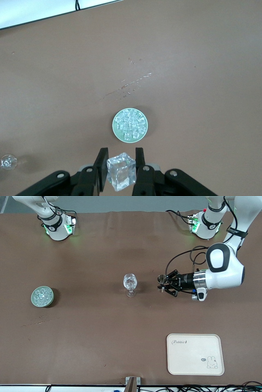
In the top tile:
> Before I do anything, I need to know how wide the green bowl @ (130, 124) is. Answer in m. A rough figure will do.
0.14
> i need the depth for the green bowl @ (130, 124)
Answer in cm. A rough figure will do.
62
